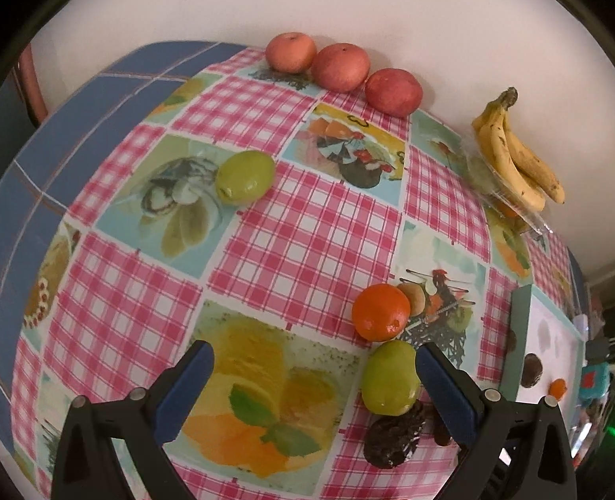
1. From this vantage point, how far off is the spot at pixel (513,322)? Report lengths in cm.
18.5cm.
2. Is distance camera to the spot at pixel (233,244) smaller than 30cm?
Yep.
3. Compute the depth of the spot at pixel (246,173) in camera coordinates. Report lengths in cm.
15.7cm.
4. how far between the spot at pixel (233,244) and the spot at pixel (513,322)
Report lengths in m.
0.288m.
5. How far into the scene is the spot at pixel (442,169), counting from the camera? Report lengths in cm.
26.4cm.
